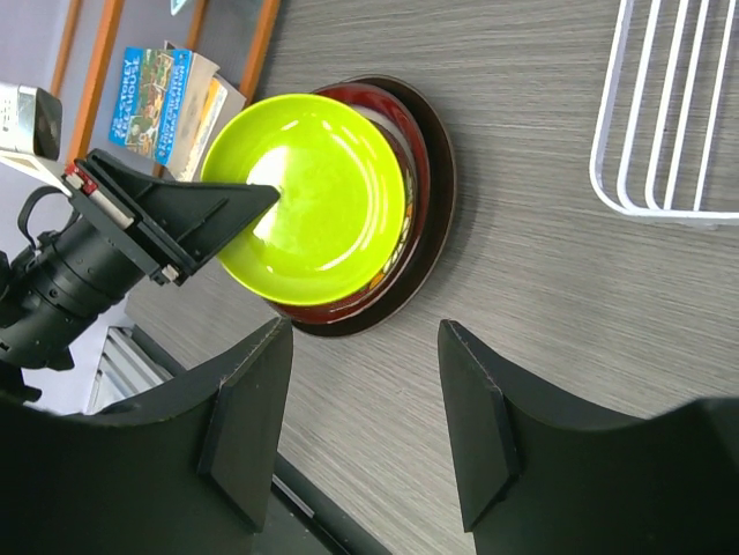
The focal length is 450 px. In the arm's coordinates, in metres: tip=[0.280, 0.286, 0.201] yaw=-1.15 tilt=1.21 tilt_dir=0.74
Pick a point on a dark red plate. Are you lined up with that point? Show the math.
Dark red plate: at (442, 199)
Going straight down, the gripper lands at: (549, 354)
Gap right in the image ≈ -0.053 m
Gap up in the image ≈ 0.106 m
Image right, in the arm's axes = (cos(yaw), sin(yaw)) = (cos(-1.15), sin(-1.15)) = (0.408, -0.913)
Image up, in the arm's axes = (-sin(yaw), cos(yaw)) = (0.913, 0.408)
Move = gap right · image right + gap up · image up = -0.053 · (0.408, -0.913) + 0.106 · (0.913, 0.408) = (0.075, 0.092) m
Goal = tip + move = (0.280, 0.286) + (0.075, 0.092) = (0.355, 0.378) m
Length of the move = √(0.075² + 0.092²) = 0.119 m
Lined up (within 0.02 m)? 0.119 ≥ 0.02, so no
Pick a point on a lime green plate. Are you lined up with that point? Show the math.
Lime green plate: at (329, 234)
Going straight down, the gripper lands at: (549, 354)
Gap right in the image ≈ -0.131 m
Gap up in the image ≈ 0.088 m
Image right, in the arm's axes = (cos(yaw), sin(yaw)) = (cos(-1.15), sin(-1.15)) = (0.408, -0.913)
Image up, in the arm's axes = (-sin(yaw), cos(yaw)) = (0.913, 0.408)
Move = gap right · image right + gap up · image up = -0.131 · (0.408, -0.913) + 0.088 · (0.913, 0.408) = (0.027, 0.156) m
Goal = tip + move = (0.280, 0.286) + (0.027, 0.156) = (0.307, 0.442) m
Length of the move = √(0.027² + 0.156²) = 0.158 m
Lined up (within 0.02 m)? 0.158 ≥ 0.02, so no
